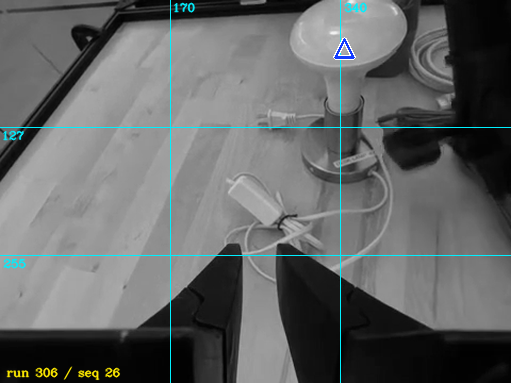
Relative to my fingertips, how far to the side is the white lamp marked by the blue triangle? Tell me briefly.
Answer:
0.087 meters right, more or less.
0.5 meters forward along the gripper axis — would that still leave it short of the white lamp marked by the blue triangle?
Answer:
no
